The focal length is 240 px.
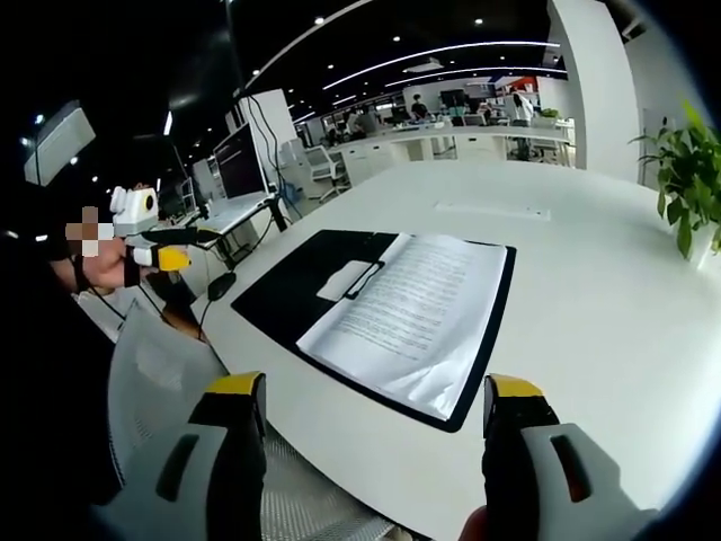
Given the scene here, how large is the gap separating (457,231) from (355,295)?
0.25 m

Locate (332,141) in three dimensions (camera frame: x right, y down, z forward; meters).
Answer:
(-0.774, -2.827, 4.402)

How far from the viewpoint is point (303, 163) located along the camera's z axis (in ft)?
10.98

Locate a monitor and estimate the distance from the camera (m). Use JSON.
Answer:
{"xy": [240, 161], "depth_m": 0.613}

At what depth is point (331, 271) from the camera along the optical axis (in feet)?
1.47

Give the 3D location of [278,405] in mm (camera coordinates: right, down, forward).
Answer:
(-108, 154, 238)

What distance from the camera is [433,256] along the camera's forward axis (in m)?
0.38

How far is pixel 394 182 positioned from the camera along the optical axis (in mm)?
861

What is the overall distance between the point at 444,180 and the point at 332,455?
801mm

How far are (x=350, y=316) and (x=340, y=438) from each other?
0.17 metres

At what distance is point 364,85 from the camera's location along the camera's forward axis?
14.405 feet

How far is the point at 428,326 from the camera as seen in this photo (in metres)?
0.27

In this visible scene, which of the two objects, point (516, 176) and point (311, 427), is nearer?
point (311, 427)

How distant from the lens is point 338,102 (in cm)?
455.2

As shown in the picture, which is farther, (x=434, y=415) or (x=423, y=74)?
(x=423, y=74)

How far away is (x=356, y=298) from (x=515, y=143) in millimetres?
4490

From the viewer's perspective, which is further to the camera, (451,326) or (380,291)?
(380,291)

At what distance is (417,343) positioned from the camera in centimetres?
25.4
